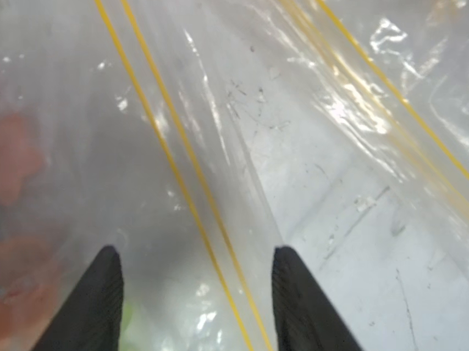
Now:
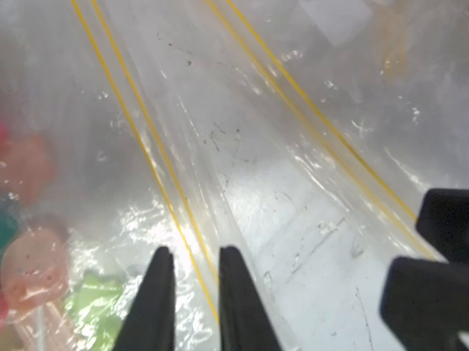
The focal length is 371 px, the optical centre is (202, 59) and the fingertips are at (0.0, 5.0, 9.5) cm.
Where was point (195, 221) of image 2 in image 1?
[221, 215]
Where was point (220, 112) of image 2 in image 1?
[238, 68]
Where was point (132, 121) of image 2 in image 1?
[140, 91]
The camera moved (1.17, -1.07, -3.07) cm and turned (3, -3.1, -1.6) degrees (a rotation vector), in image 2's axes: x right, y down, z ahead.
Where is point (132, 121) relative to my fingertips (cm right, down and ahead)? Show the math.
Match in image 1: (140, 91)
Lens distortion: small, but non-square pixels can throw off triangulation
Estimated depth ≈ 13.8 cm
Right of the camera = (x - centre x) · depth / focal length = (132 - 202) · 13.8 / 371 = -2.6 cm
Down from the camera = (y - centre y) · depth / focal length = (121 - 59) · 13.8 / 371 = 2.3 cm
From the fingertips = (right, down, depth) - fingertips = (-2.6, 2.3, 13.8) - (0.0, 5.0, 9.5) = (-2.6, -2.7, 4.3) cm
Would closing now pinch that exact spot? no
